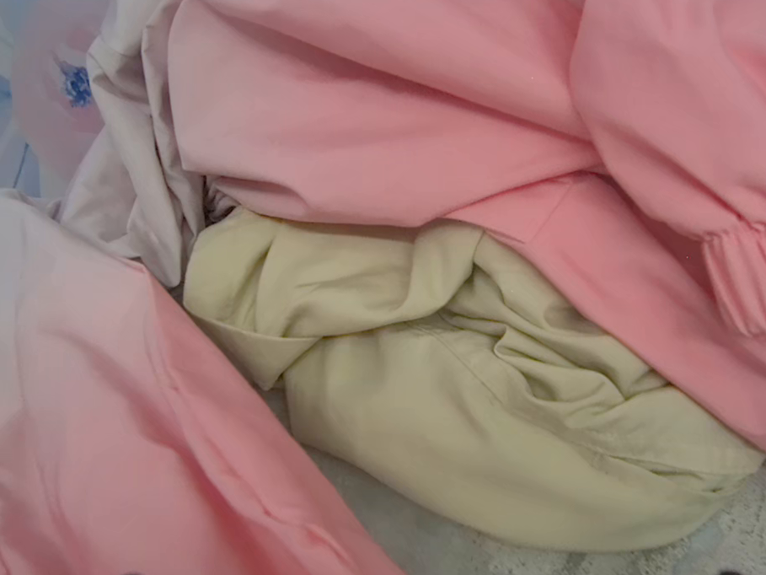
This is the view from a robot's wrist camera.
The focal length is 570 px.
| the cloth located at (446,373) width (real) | 94 millimetres. |
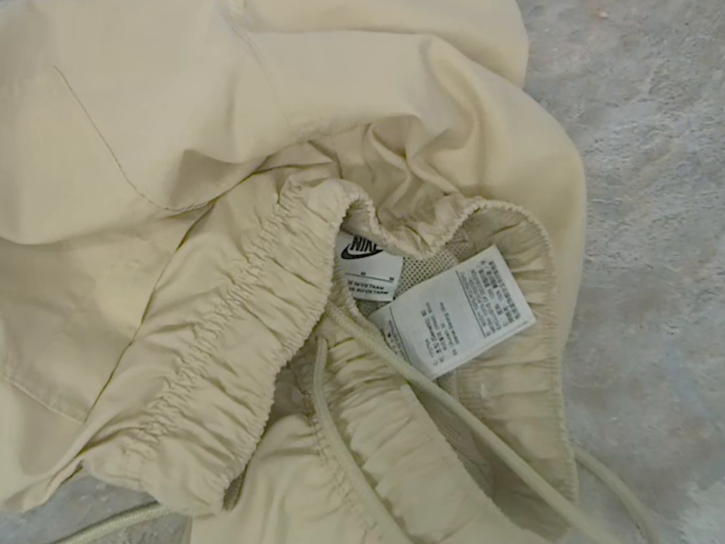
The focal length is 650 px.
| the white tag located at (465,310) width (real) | 38 millimetres. |
